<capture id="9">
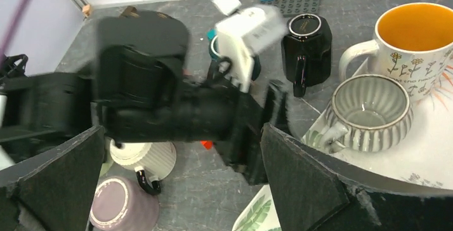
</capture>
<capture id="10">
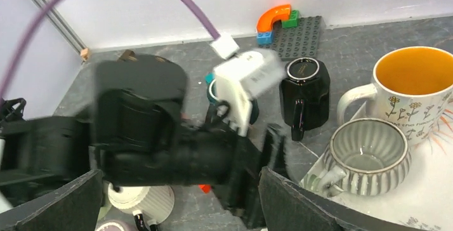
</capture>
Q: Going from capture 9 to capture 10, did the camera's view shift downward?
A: no
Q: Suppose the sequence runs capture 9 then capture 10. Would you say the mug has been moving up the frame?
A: no
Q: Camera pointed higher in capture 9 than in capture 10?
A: no
